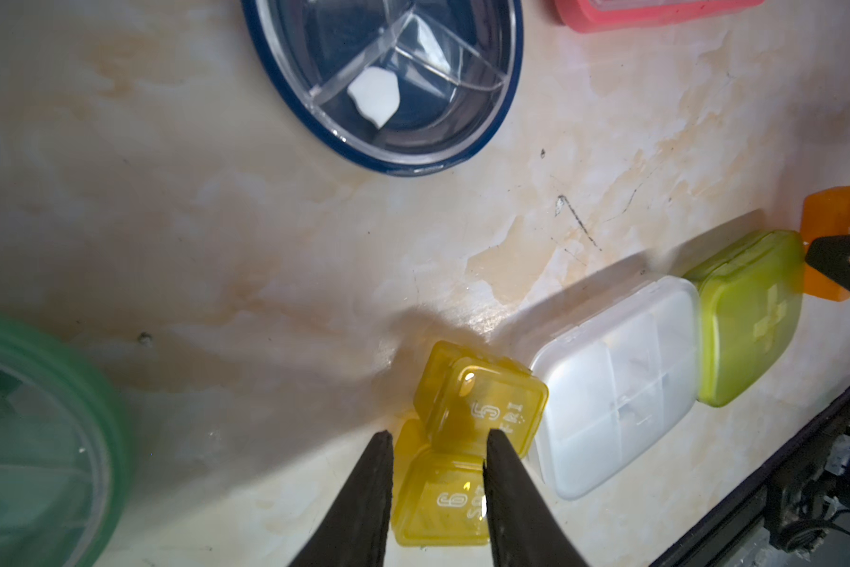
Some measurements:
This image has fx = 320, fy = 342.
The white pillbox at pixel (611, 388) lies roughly three inches from the fingertips.
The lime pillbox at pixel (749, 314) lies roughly seven inches from the fingertips.
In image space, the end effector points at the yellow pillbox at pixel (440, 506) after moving down.
